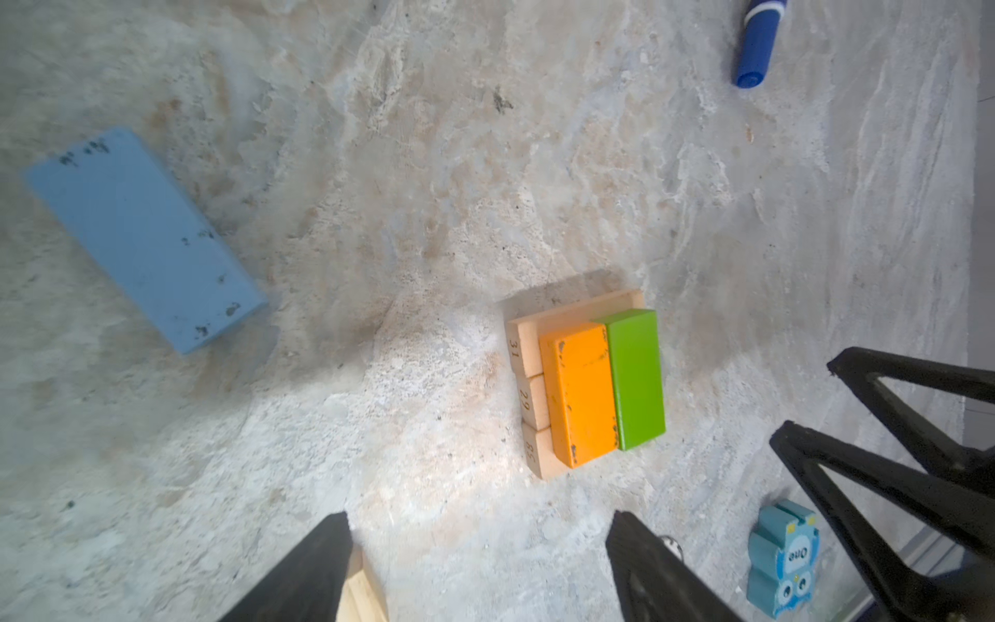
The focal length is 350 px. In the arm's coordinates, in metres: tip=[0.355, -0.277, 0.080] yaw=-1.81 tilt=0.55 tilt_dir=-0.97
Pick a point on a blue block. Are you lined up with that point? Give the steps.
Blue block: pixel (105, 186)
Spot straight below the gripper: (418, 440)
Offset right in the image: about -0.096 m
Offset up in the image: about 0.092 m
Image right, in the arm's axes = (cos(yaw), sin(yaw)) = (cos(-1.81), sin(-1.81)) = (-0.237, -0.972)
Image up, in the arm's axes = (-sin(yaw), cos(yaw)) = (0.972, -0.237)
Move = offset right * image right + offset up * image up = -0.096 * (-0.237, -0.972) + 0.092 * (0.972, -0.237) = (0.112, 0.072) m
Goal = tip + move = (0.355, -0.277) + (0.112, 0.072) = (0.467, -0.205) m
Length of the move = sqrt(0.112^2 + 0.072^2) = 0.133 m
Lined up (within 0.02 m)? 0.133 >= 0.02, so no
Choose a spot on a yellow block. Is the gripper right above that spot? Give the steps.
Yellow block: pixel (575, 348)
Spot straight below the gripper: (418, 440)
Offset right in the image: about 0.064 m
Offset up in the image: about 0.039 m
Image right, in the arm's axes = (cos(yaw), sin(yaw)) = (cos(-1.81), sin(-1.81)) = (-0.237, -0.972)
Image up, in the arm's axes = (-sin(yaw), cos(yaw)) = (0.972, -0.237)
Move = offset right * image right + offset up * image up = 0.064 * (-0.237, -0.972) + 0.039 * (0.972, -0.237) = (0.023, -0.071) m
Goal = tip + move = (0.355, -0.277) + (0.023, -0.071) = (0.378, -0.348) m
Length of the move = sqrt(0.023^2 + (-0.071)^2) = 0.075 m
Lined up (within 0.02 m)? 0.075 >= 0.02, so no
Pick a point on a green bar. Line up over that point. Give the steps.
Green bar: pixel (634, 344)
Spot straight below the gripper: (418, 440)
Offset right in the image: about 0.096 m
Offset up in the image: about 0.040 m
Image right, in the arm's axes = (cos(yaw), sin(yaw)) = (cos(-1.81), sin(-1.81)) = (-0.237, -0.972)
Image up, in the arm's axes = (-sin(yaw), cos(yaw)) = (0.972, -0.237)
Move = offset right * image right + offset up * image up = 0.096 * (-0.237, -0.972) + 0.040 * (0.972, -0.237) = (0.016, -0.103) m
Goal = tip + move = (0.355, -0.277) + (0.016, -0.103) = (0.371, -0.380) m
Length of the move = sqrt(0.016^2 + (-0.103)^2) = 0.104 m
Lined up before moving (within 0.02 m)? 0.104 >= 0.02, so no
